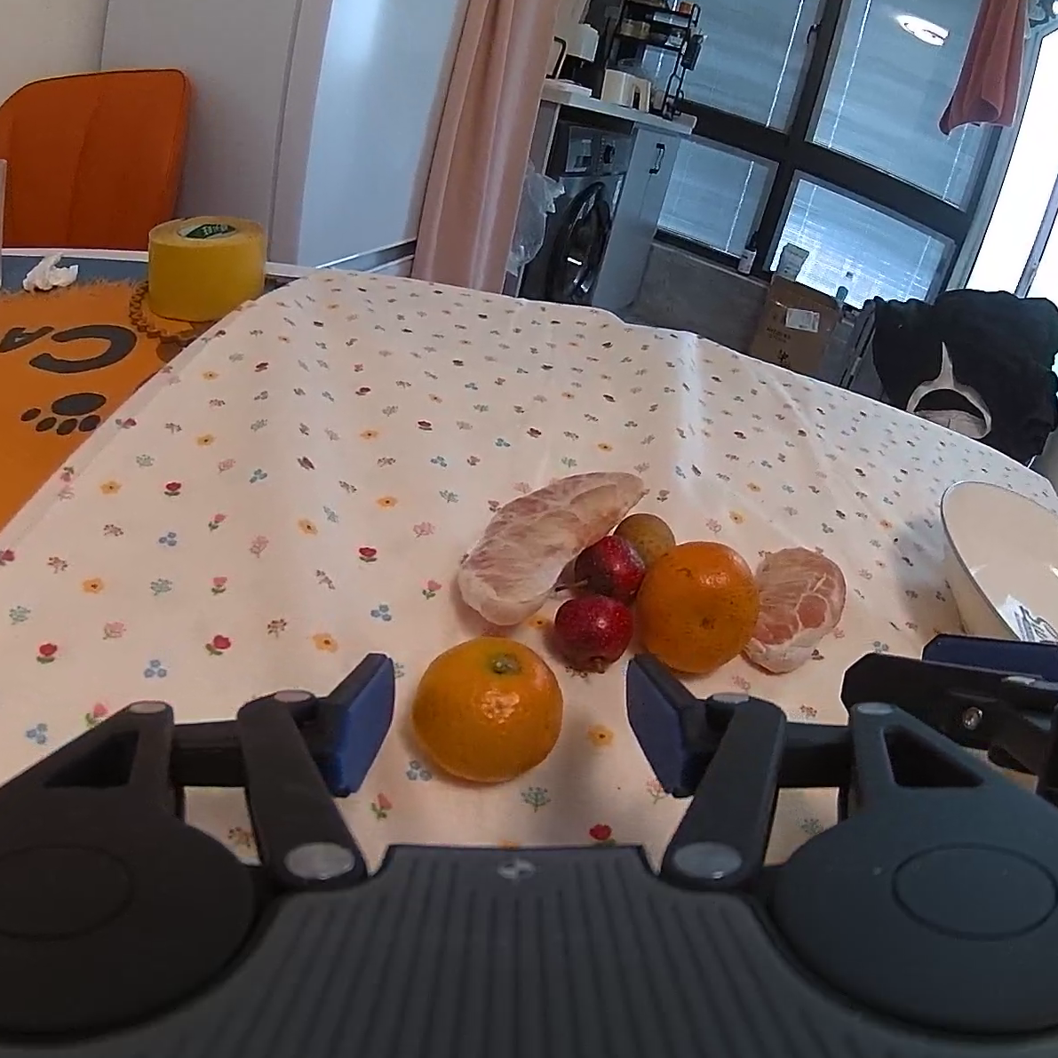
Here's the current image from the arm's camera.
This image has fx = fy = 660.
1. After turning this image 90 degrees to the left, is the yellow tape roll in the bottom or top half?
bottom
2. If a sonar at the camera pinged, whose echo would come back first, the yellow tape roll or the mandarin at column 488, row 721?
the mandarin
3. Would sliding the mandarin at column 488, row 721 a little rightward in the image bring it nearer to the yellow tape roll?
no
4. Compared with the mandarin at column 488, row 721, does the yellow tape roll need the focus ring turned more toward minimum focus?
no
